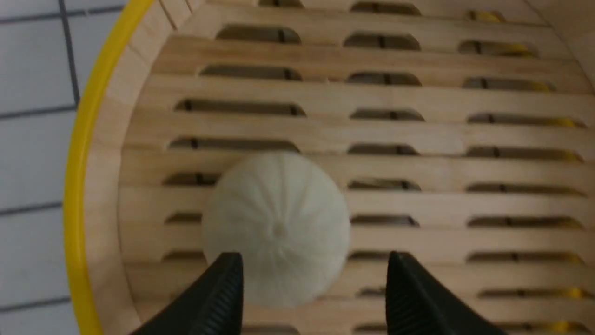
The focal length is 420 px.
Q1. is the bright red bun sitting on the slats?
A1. There's a bun on the slats, but it's pale off-white, not red.

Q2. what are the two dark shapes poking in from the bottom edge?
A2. Those are the gripper's fingers.

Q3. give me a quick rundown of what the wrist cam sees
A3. A pale, roundish bun sits on a slatted wooden base inside a round basket with a yellowish rim. Two dark gripper fingers show at the bottom edge, and a white surface with dark grid lines is visible on the left.

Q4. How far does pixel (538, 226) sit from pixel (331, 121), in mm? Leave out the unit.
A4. 100

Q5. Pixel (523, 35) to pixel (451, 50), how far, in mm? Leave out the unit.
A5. 34

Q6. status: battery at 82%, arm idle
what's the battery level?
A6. 82%

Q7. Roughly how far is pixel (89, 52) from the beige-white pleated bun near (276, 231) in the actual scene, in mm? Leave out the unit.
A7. 130

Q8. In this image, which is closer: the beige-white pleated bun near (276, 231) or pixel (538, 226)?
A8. beige-white pleated bun near (276, 231)

